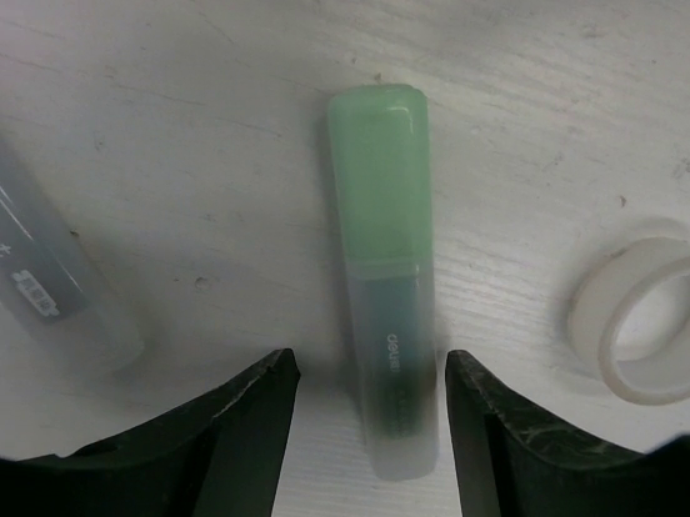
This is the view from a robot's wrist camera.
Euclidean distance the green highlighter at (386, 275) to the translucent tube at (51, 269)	83 millimetres.
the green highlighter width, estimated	24 millimetres.
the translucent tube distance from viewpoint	120 millimetres.
